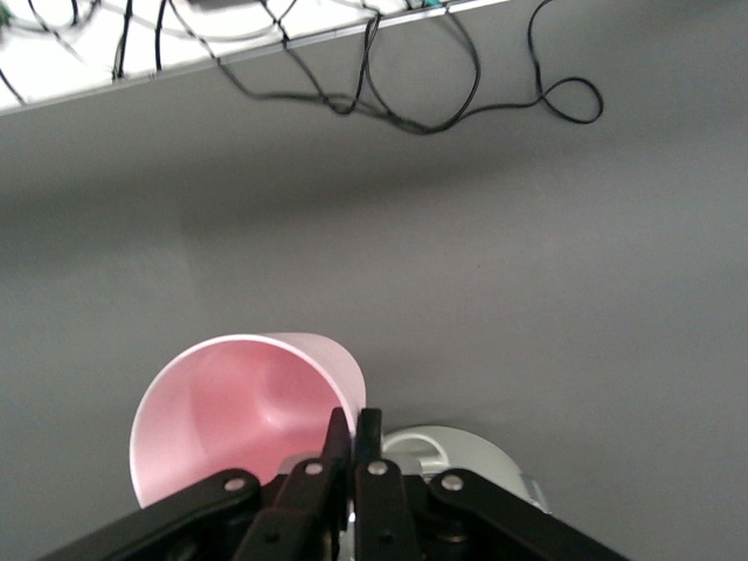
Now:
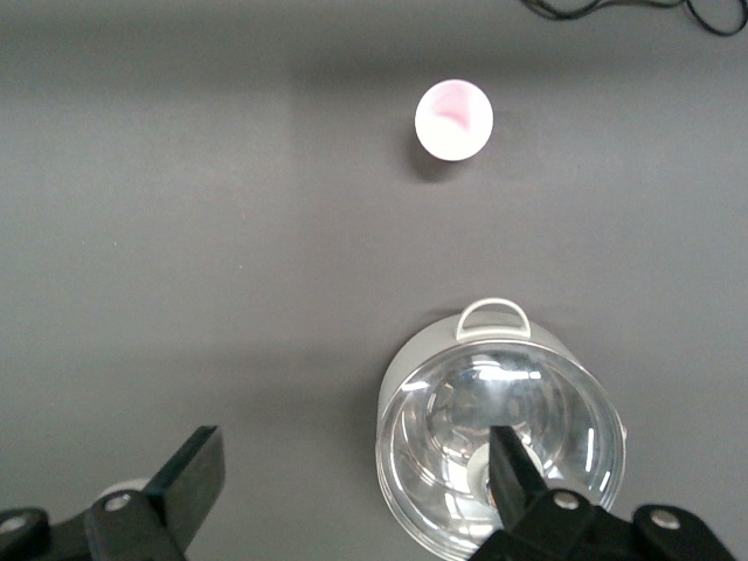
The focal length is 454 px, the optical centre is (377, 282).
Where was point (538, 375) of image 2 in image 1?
hidden
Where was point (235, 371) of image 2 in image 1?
hidden
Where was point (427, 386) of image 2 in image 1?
hidden
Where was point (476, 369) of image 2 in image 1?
hidden
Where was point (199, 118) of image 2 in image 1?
[100, 284]
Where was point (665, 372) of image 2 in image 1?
[608, 449]
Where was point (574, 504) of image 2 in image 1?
on the gripper
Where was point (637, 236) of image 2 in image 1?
[550, 322]
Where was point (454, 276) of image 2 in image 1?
[379, 393]
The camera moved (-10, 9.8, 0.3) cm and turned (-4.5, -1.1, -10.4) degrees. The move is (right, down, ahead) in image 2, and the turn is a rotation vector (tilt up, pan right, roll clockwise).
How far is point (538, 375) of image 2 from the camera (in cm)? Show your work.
Same point in image 1: hidden, so can't triangulate
Depth by eye ~ 50.8 cm
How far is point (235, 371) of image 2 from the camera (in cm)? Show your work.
Same point in image 1: hidden, so can't triangulate
Depth by eye ~ 58.1 cm
